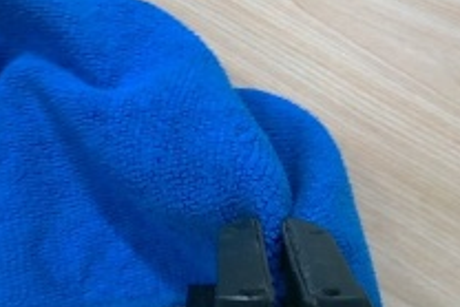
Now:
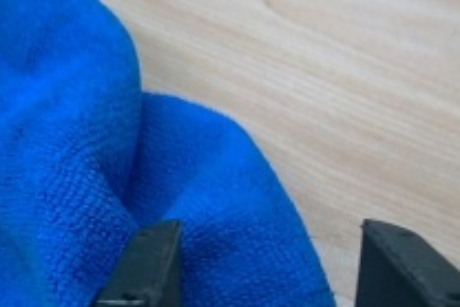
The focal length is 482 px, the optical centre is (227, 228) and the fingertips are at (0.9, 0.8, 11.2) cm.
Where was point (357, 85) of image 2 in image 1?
[361, 80]
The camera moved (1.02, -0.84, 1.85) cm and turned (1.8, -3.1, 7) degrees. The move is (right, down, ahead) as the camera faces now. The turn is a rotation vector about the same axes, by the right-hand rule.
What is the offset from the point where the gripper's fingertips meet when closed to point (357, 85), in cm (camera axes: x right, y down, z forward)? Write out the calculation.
Match in image 1: (361, 80)
Lens distortion: small
With the camera's turn undone = (361, 80) rotated by (-1.8, 3.1, -7) degrees = (370, 77)
Disparity in x = 370 − 357 = 13 px
Pixels from centre = 370 − 227 = 143 px
Depth = (focal length × move right − pixels from centre × move ahead) ÷ disparity = (482 × 1.02 − 143 × 1.85) ÷ 13 = (491.64 − 264.55) ÷ 13 = 227.09 ÷ 13 = 17.5 cm
Right of the camera = (x − centre x) × depth ÷ focal length = (357 − 227) × 17.5 ÷ 482 = 4.7 cm
Down from the camera = (y − centre y) × depth ÷ focal length = (85 − 228) × 17.5 ÷ 482 = -5.2 cm
Offset = (right, down, depth) − fingertips = (4.7, -5.2, 17.5) − (0.9, 0.8, 11.2) = (3.8, -6.0, 6.3) cm
Between the fingers? no
